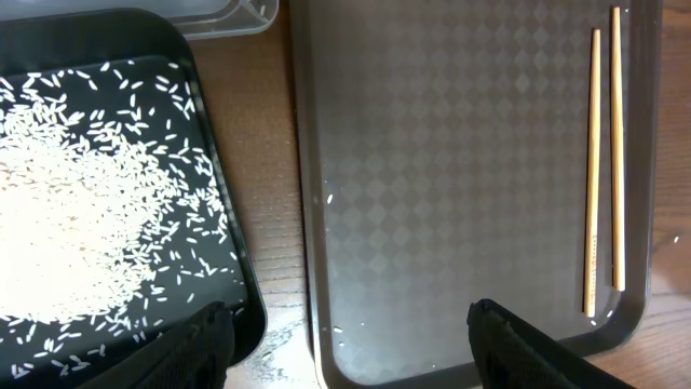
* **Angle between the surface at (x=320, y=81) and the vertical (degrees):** 90
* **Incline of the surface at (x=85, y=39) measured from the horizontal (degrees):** 79
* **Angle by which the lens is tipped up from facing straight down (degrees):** 16
